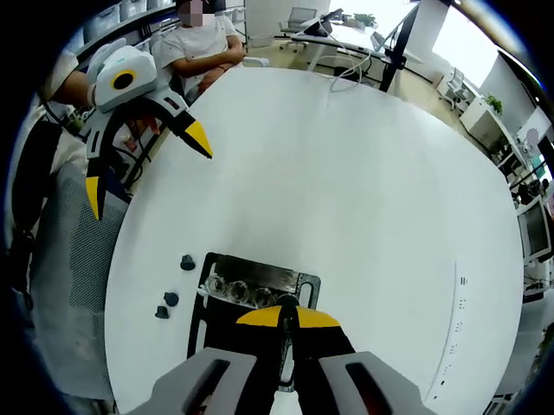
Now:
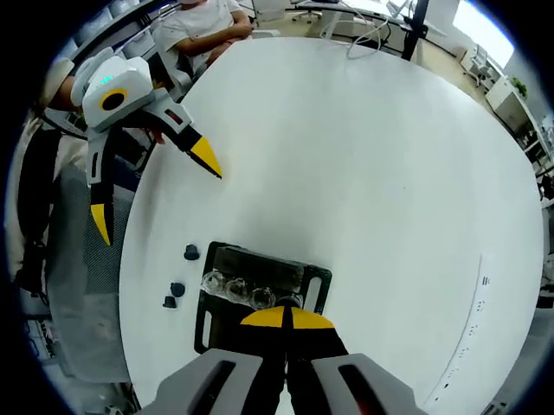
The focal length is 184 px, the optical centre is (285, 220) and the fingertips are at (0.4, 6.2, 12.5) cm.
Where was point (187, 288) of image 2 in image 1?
[181, 297]
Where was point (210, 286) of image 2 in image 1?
[211, 289]
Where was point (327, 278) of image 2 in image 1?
[317, 284]
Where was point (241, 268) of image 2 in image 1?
[240, 272]
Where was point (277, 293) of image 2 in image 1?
[276, 292]
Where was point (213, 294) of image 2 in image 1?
[214, 296]
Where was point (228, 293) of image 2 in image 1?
[229, 295]
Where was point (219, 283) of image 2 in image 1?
[220, 285]
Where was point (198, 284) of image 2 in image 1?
[194, 292]
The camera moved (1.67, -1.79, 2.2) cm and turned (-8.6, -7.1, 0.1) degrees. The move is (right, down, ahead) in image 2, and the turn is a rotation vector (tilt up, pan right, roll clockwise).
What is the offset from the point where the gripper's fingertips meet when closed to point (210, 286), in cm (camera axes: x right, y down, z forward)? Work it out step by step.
In image 1: (211, 289)
Lens distortion: significant, but it mostly cancels in the depth
Corrected for the turn = (211, 289) rotated by (8.6, 7.1, -0.1) degrees = (239, 257)
Shift in x = 239 − 210 = 29 px
Pixels from centre = 239 − 285 = -46 px
Depth = (focal length × move right − pixels from centre × move ahead) / shift = (184 × 1.67 − (-46) × 2.2) / 29 = (307.28 − (-101.2)) / 29 = 408.48 / 29 = 14.1 cm
Right of the camera ≈ -6.4 cm
Down from the camera ≈ 5.7 cm
From the fingertips = (right, down, depth) − fingertips = (-6.4, 5.7, 14.1) − (0.4, 6.2, 12.5) = (-6.8, -0.5, 1.6) cm
Between the fingers? no
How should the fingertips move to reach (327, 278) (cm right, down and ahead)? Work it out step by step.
In image 1: (317, 284)
Lens distortion: small
Corrected for the turn = (317, 284) rotated by (8.6, 7.1, -0.1) degrees = (339, 256)
Shift in y = 256 − 278 = -22 px
Pixels from centre = 256 − 220 = 36 px
Depth = (focal length × move down − pixels from centre × move ahead) / shift = (184 × (-1.79) − 36 × 2.2) / (-22) = (-329.36 − 79.2) / (-22) = -408.56 / (-22) = 18.6 cm
Right of the camera ≈ 4.5 cm
Down from the camera ≈ 6.2 cm
From the fingertips = (right, down, depth) − fingertips = (4.5, 6.2, 18.6) − (0.4, 6.2, 12.5) = (4.1, 0.0, 6.1) cm
Between the fingers? no
